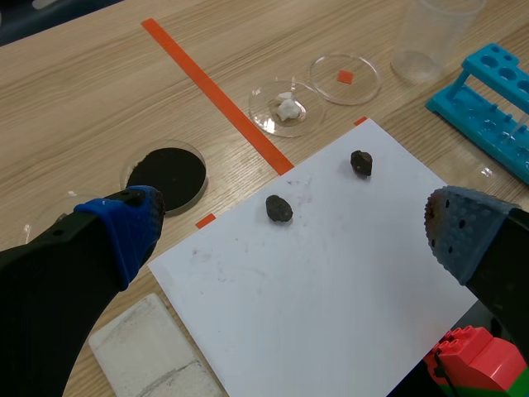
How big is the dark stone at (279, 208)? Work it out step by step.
True size: about 2.4 cm
Edges: (266, 208), (291, 208)
Apparent size = 291 - 266 = 25 px
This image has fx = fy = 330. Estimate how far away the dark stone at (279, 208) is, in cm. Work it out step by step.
Depth = focal length * true size / apparent size = 330 * 2.4 / 25 = 31.7 cm
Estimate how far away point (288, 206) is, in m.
0.321
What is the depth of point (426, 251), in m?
0.314
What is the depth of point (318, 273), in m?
0.301
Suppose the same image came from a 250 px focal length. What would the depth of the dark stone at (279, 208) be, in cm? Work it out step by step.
Depth = focal length * true size / apparent size = 250 * 2.4 / 25 = 24.0 cm
